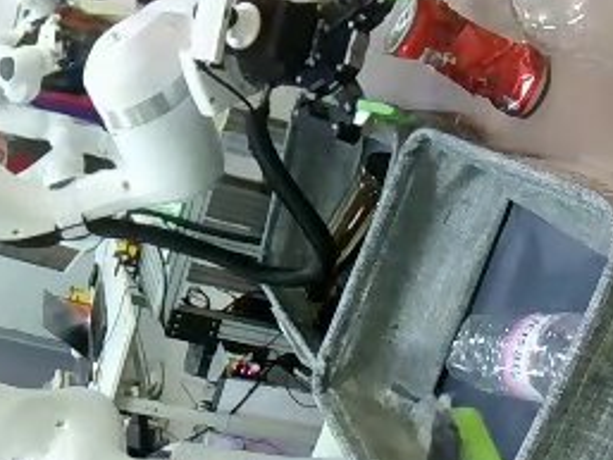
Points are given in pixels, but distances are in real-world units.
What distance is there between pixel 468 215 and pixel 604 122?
0.136 meters

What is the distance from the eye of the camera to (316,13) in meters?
0.727

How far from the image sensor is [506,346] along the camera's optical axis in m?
0.595

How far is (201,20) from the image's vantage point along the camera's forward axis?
0.685m

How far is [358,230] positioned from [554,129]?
29.8 cm

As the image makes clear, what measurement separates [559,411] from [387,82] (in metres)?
0.592

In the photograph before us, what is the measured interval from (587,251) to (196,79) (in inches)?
14.44

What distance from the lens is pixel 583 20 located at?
0.305 meters

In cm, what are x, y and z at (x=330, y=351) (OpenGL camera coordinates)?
(2.0, -9.5, -67.5)

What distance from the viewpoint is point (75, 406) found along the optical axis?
0.986m

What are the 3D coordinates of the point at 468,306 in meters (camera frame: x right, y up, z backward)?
(0.128, -0.059, -0.671)

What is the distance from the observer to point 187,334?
2.520 m

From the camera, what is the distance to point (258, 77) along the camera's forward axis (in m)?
0.733

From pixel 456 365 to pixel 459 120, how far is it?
0.228 metres

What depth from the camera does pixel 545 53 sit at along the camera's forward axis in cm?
65.4

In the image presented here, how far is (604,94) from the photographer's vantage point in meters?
0.574

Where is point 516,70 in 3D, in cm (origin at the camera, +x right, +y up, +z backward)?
(16.1, 11.9, -63.8)
